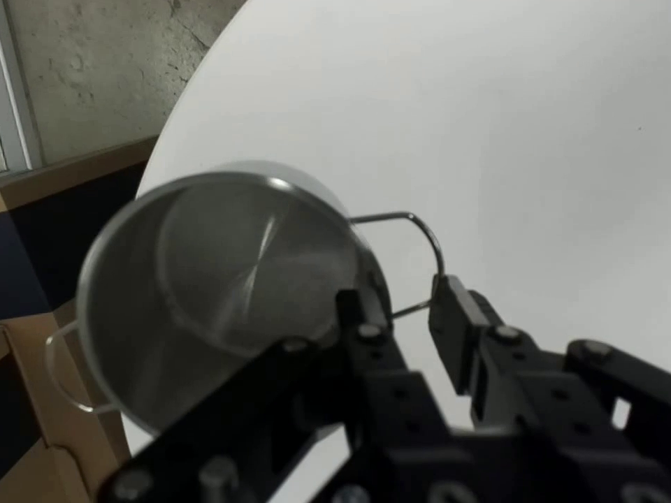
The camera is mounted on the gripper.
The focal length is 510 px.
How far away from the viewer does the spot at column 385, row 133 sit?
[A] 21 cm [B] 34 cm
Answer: B
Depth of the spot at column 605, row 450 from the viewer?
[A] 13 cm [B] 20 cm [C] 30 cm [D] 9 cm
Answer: D
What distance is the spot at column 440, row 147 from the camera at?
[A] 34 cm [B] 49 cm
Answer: A
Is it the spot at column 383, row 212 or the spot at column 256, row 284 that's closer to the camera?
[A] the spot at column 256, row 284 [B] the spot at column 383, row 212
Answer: A
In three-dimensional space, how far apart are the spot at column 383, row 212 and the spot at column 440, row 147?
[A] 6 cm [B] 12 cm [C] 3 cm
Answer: A
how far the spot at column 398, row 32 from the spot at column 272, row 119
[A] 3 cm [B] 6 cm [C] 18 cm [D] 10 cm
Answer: D
